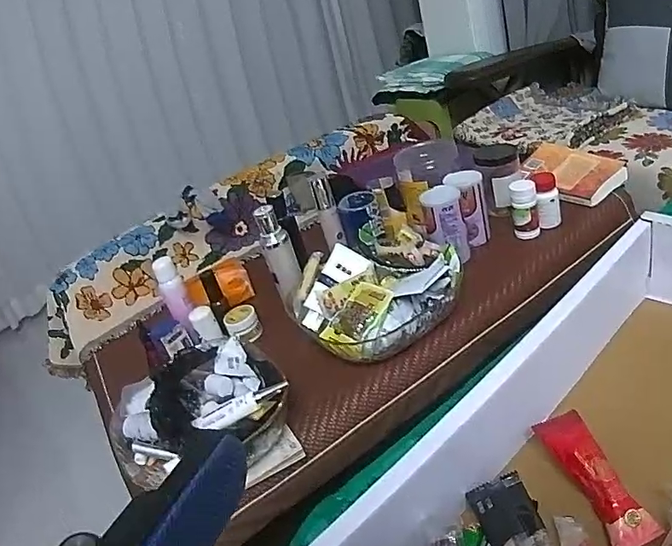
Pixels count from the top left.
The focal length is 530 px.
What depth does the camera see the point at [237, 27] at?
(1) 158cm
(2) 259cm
(2)
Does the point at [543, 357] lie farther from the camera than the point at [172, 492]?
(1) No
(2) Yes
(2)
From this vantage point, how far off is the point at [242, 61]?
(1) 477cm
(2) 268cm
(2)
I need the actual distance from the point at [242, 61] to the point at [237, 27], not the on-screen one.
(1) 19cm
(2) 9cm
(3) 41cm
(1)
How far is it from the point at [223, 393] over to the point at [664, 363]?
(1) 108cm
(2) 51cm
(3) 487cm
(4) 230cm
(2)
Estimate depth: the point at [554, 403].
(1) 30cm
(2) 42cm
(2)
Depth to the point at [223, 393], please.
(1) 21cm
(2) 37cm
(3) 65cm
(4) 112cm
(3)
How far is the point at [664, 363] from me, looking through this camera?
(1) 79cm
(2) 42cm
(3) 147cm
(2)
